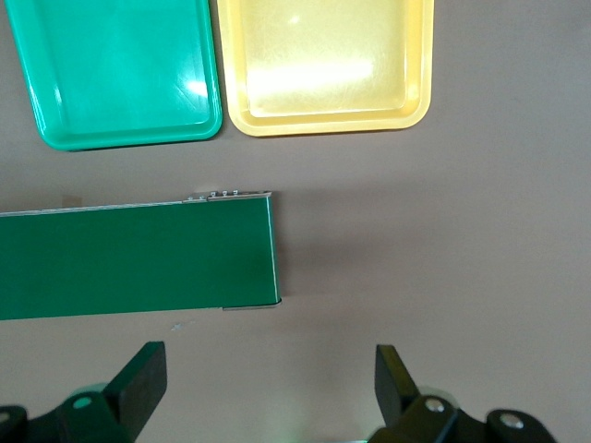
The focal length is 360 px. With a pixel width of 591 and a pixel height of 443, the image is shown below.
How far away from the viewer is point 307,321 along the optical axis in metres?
0.580

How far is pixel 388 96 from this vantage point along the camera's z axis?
48.9 cm

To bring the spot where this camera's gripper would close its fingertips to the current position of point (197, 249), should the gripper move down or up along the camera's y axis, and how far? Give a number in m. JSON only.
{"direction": "up", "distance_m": 0.025}

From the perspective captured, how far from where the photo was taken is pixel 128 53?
0.478 metres

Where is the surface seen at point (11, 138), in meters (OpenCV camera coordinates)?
(-0.413, -0.122, 0.511)

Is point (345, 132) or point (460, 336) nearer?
point (345, 132)

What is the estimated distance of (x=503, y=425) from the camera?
94 millimetres

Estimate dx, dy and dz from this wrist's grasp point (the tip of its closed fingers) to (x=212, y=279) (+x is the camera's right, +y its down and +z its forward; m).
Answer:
(-0.105, 0.016, 0.322)

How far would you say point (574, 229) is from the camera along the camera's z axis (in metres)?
0.534

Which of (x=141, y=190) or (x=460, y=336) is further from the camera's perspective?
(x=460, y=336)

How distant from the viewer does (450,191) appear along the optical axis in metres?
0.522

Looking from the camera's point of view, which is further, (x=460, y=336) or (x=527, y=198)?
(x=460, y=336)

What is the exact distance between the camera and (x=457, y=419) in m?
0.100

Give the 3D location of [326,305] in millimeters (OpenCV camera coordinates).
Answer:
(46, 133, 572)

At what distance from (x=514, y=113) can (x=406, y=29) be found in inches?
7.52

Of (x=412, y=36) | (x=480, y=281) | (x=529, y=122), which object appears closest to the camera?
(x=412, y=36)

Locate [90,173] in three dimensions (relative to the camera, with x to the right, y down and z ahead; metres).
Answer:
(-0.306, -0.074, 0.522)

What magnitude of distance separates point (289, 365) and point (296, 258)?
0.194 meters

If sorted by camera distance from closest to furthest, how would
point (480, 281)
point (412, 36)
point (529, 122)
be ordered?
point (412, 36)
point (529, 122)
point (480, 281)

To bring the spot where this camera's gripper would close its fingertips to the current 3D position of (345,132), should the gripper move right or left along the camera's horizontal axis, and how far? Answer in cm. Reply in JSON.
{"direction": "right", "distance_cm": 7.8}

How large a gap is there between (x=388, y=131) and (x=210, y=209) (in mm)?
268

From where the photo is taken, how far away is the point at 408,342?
0.588 m

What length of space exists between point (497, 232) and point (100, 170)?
599 millimetres

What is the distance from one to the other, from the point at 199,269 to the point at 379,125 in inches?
12.18

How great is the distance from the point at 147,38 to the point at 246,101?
0.154 metres

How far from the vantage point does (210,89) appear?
1.570 feet

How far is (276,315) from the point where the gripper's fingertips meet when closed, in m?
0.424
